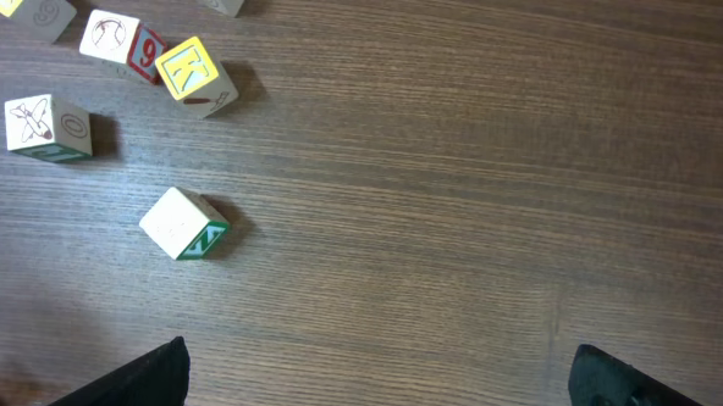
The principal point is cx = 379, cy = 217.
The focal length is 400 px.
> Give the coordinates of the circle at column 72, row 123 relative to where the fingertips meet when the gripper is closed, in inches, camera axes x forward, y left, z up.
(5.8, 7.4, 3.7)
